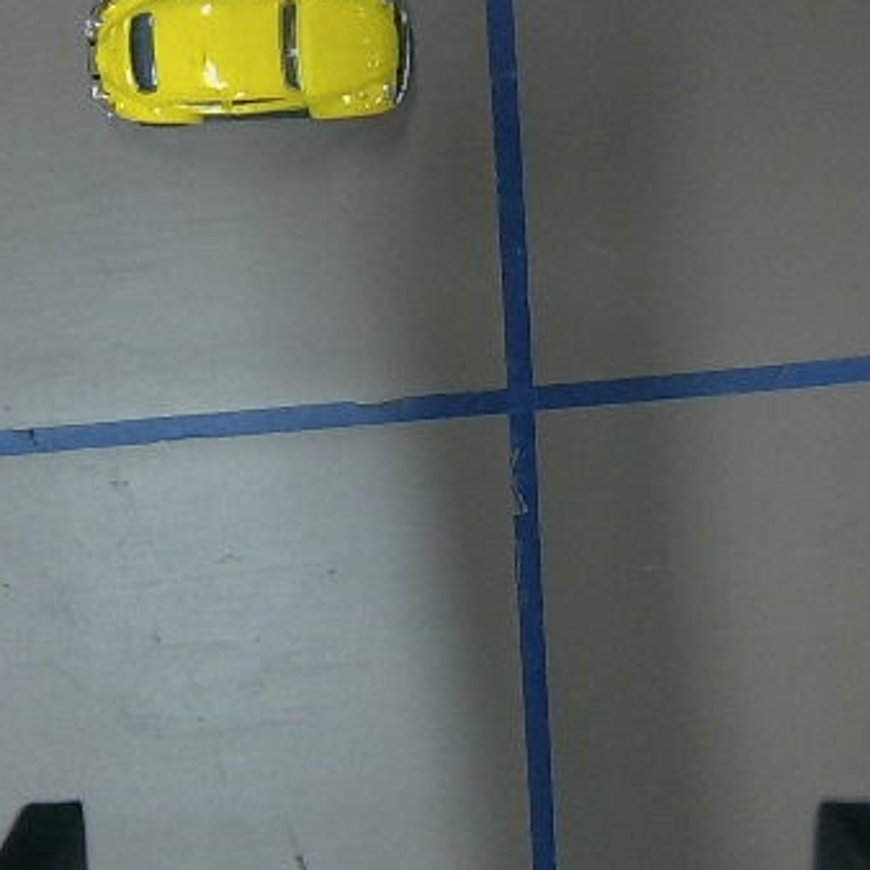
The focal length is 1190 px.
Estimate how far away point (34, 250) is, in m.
0.451
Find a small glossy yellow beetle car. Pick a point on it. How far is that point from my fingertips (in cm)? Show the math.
Where the fingertips would meet: at (441, 831), depth ≈ 16.0 cm
Small glossy yellow beetle car: at (317, 50), depth ≈ 40.7 cm
Ahead = object depth - fingertip depth = 40.7 - 16.0 = 24.7 cm
Right of the fingertips ≈ -2.3 cm
Down from the fingertips ≈ -17.8 cm
Straight-line distance = √(ahead² + right² + down²) = √(24.7² + (-2.3)² + (-17.8)²) = 30.5 cm
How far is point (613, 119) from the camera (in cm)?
44.3
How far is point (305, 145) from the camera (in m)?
0.444
